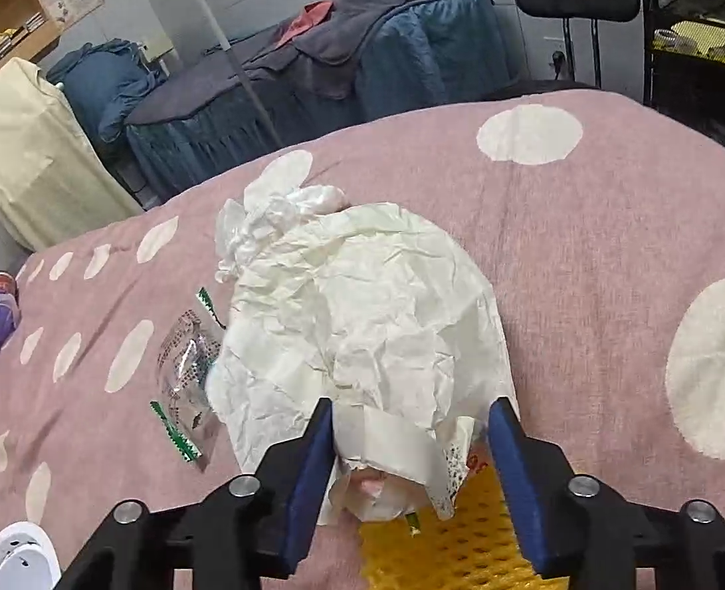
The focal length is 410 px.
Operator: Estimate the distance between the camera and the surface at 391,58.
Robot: Approx. 68.4cm.
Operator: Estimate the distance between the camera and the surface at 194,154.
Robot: Approx. 127.5cm.
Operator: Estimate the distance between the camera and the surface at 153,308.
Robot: Approx. 31.4cm.
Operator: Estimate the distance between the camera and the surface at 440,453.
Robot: Approx. 10.2cm.
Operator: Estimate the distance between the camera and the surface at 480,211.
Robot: Approx. 19.6cm.
